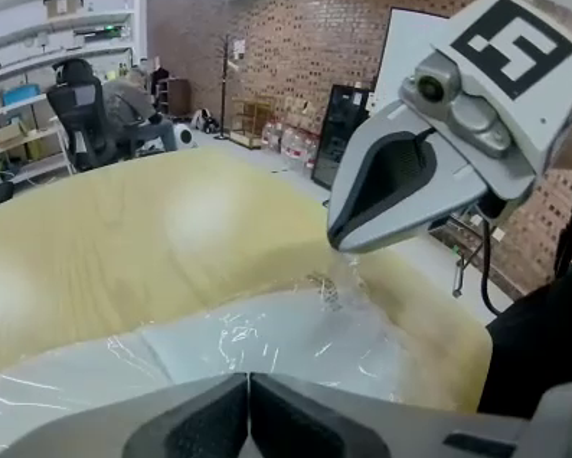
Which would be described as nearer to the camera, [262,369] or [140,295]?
[262,369]

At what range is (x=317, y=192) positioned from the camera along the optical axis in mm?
2308

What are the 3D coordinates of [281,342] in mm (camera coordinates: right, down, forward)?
(-1, 68, 120)

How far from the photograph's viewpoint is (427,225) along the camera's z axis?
0.127 metres

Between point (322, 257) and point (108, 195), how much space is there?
12.12 inches

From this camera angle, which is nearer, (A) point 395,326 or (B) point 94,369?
(B) point 94,369

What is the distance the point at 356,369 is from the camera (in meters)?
0.123

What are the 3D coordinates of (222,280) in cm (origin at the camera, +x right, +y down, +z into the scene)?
(-5.4, 4.3, 17.6)

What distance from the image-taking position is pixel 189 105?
455.8 centimetres

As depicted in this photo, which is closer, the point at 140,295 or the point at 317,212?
the point at 140,295

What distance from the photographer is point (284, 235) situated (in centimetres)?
24.7

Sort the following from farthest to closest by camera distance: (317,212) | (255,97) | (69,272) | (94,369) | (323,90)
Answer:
1. (255,97)
2. (323,90)
3. (317,212)
4. (69,272)
5. (94,369)

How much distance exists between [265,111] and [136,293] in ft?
11.579

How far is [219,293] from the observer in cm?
16.4

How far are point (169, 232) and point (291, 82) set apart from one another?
3223mm

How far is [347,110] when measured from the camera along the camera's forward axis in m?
1.991

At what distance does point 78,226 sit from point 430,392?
1.277ft

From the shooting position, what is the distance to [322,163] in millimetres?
2349

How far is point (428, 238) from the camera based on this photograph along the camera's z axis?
2041mm

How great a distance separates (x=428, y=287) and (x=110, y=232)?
1.184 ft

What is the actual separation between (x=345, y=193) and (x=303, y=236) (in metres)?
0.104

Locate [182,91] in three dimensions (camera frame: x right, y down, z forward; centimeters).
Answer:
(-217.4, -320.6, 429.7)

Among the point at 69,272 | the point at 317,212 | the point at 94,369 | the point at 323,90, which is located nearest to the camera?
the point at 94,369
